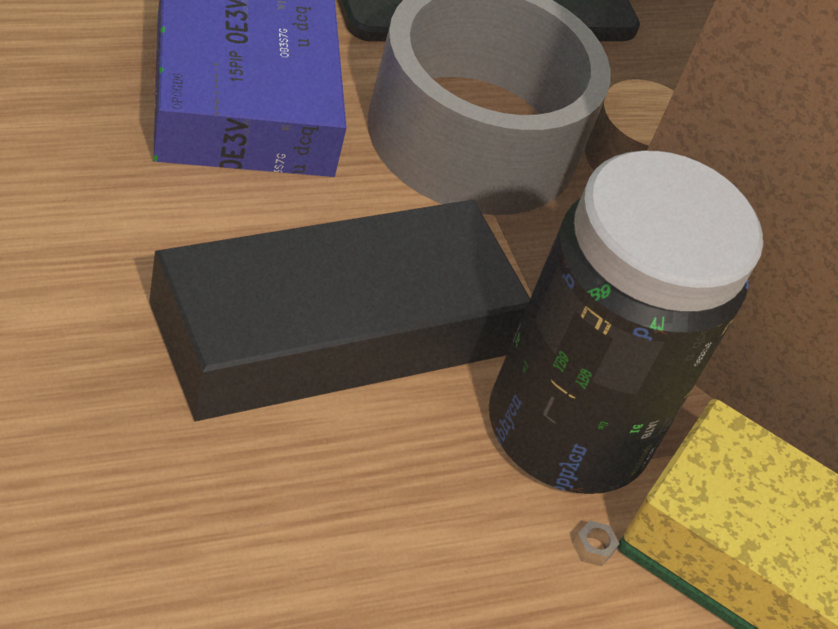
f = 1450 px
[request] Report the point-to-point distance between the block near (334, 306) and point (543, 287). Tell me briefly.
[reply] About 0.079 m.
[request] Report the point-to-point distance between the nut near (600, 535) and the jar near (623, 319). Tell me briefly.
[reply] About 0.097 m.
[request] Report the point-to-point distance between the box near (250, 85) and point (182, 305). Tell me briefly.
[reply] About 0.120 m.
